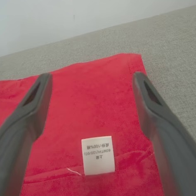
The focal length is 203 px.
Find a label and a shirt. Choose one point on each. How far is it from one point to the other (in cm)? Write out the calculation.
Label: pixel (97, 154), depth ≈ 16.0 cm
Shirt: pixel (97, 99), depth ≈ 23.1 cm
Difference in the image plane ≈ 3.5 cm
Depth difference = 23.1 - 16.0 = 7.1 cm
Distance = √(difference in the image plane² + depth difference²) = √(3.5² + 7.1²) = 7.9 cm
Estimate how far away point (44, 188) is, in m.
0.164
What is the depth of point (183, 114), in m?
0.197
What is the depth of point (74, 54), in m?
0.347
